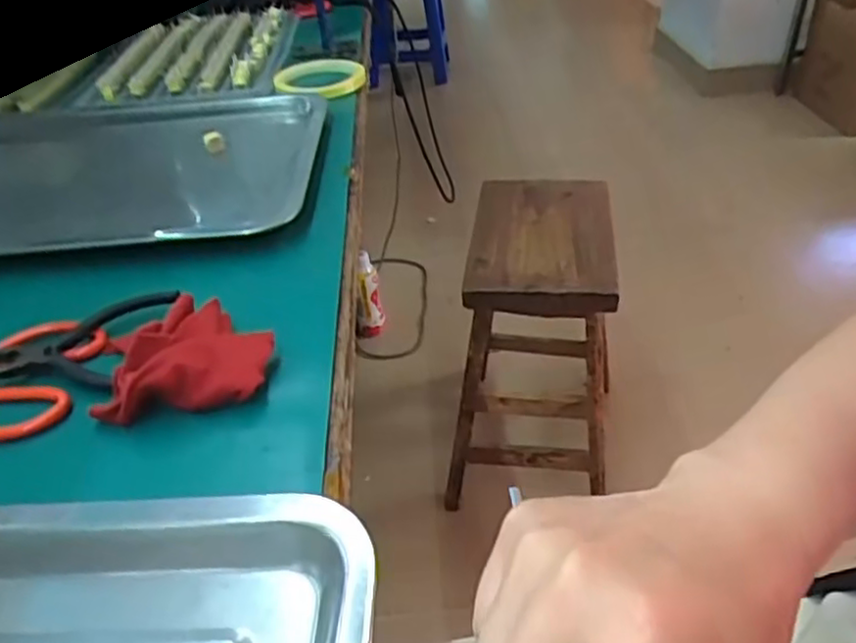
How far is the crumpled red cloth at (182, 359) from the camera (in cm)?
38.7
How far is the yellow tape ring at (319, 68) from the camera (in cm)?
76.3
